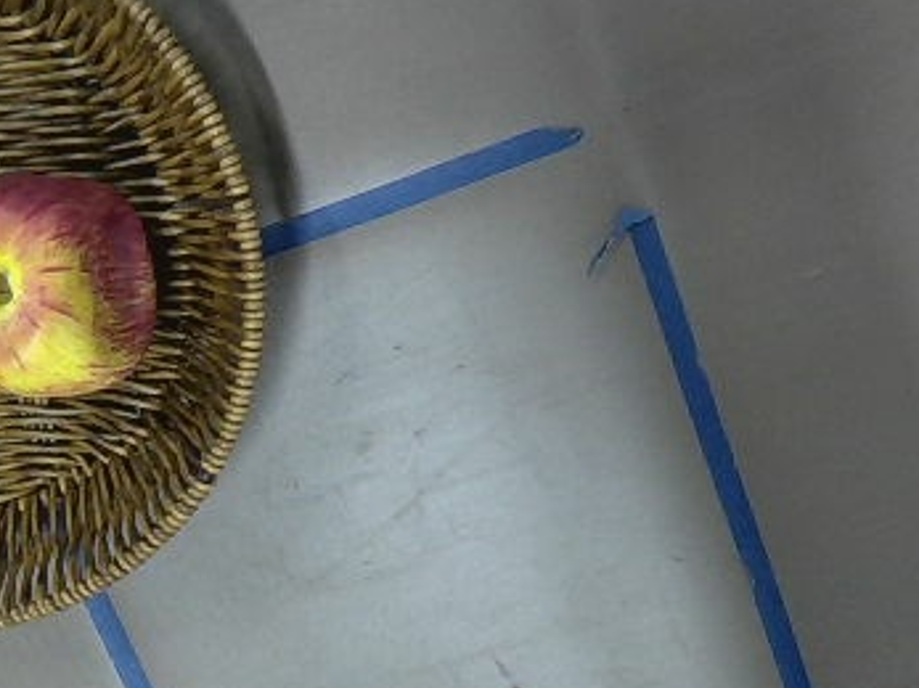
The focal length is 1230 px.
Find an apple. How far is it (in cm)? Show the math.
Location: (27, 276)
Endpoints: (29, 175), (29, 395)
Size in the image = 395 − 175 = 220 px
Physical size ≈ 6.8 cm
Distance = focal length × physical size / size in the image = 1230 × 6.8 / 220 = 38.0 cm
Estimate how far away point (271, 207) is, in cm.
43.3
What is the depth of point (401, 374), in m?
0.447
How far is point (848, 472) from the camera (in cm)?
45.2
